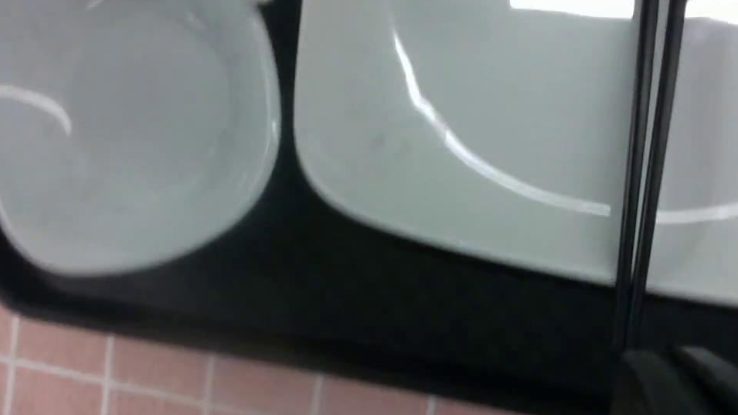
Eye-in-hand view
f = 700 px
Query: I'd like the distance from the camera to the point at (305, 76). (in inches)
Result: Somewhere near 10.7 inches.
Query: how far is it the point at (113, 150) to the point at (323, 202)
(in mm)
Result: That's roughly 93 millimeters.
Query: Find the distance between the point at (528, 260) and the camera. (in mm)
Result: I'd estimate 261 millimeters.
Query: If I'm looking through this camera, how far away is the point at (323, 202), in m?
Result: About 0.286 meters from the camera.
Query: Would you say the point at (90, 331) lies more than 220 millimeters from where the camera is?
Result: yes
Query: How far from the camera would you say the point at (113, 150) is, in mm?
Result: It's roughly 303 millimeters from the lens.
